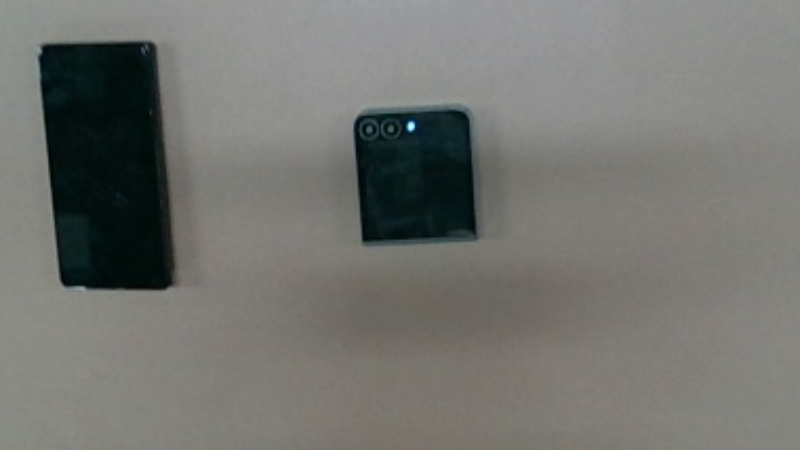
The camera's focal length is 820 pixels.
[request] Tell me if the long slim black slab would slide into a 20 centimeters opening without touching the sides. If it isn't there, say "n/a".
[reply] Yes
